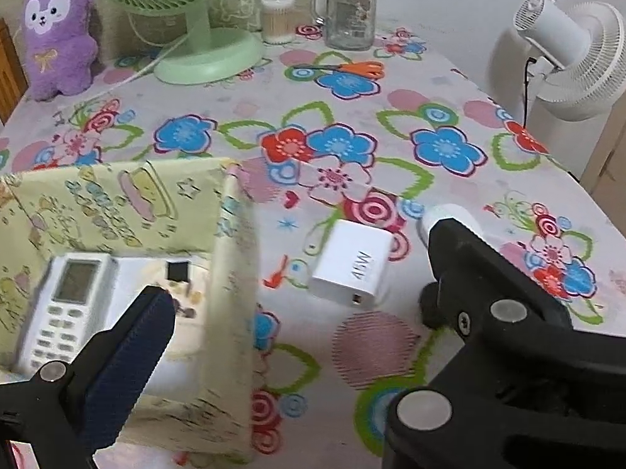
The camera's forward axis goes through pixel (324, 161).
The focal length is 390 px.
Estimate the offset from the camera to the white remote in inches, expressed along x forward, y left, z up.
(8.6, 7.4, -3.5)
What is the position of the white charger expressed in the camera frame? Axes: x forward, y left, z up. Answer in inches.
(10.1, -0.6, -2.2)
